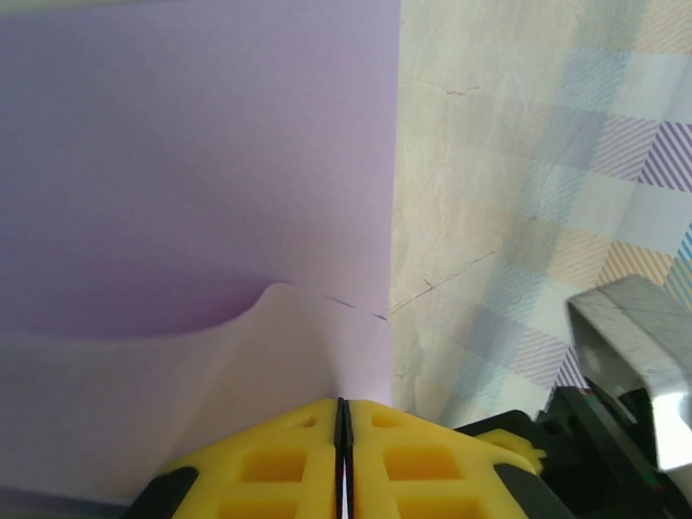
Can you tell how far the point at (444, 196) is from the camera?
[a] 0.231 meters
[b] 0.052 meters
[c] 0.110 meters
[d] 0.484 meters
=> [c]
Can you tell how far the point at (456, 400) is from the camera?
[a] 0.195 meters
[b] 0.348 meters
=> [a]
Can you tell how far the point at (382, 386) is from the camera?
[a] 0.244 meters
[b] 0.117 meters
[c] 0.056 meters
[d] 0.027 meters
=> [b]
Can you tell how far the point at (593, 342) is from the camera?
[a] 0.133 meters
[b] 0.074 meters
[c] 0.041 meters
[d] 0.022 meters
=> [a]
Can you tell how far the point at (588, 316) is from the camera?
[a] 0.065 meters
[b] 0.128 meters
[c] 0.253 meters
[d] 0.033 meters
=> [b]
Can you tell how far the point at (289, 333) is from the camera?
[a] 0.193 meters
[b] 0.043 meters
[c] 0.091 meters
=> [c]
